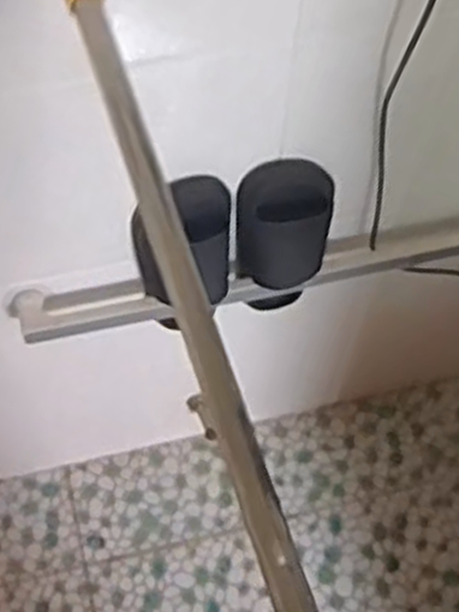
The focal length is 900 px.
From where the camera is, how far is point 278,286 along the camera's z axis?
3.578 ft

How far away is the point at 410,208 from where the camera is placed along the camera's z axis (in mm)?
1156

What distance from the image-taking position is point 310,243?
1.083 meters

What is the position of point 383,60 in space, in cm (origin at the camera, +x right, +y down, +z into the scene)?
(15.1, -24.1, 90.2)

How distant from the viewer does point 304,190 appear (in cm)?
101.8

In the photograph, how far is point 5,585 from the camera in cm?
144.7

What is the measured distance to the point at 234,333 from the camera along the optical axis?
1.439m

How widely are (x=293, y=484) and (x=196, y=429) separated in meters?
0.205

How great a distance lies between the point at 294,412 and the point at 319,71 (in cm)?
84.0

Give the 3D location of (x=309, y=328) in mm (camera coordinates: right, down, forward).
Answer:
(133, 37, 1518)

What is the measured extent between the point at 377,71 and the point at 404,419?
0.867 metres

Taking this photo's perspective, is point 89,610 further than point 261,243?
Yes

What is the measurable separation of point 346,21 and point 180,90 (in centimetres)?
18.5

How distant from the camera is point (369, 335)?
1564 mm

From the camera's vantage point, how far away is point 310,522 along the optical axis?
5.003 feet

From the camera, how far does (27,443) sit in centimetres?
154.1

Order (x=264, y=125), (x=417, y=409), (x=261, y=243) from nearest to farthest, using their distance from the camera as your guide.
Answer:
(x=264, y=125) < (x=261, y=243) < (x=417, y=409)

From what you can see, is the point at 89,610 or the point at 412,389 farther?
the point at 412,389

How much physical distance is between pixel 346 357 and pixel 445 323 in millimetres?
192

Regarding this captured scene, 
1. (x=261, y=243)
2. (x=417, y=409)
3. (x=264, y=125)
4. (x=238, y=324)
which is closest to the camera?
(x=264, y=125)

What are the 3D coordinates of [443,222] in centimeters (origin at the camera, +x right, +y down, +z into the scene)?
(27.5, -10.7, 118.4)

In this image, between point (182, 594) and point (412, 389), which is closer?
point (182, 594)

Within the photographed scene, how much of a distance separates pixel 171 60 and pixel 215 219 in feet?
0.585
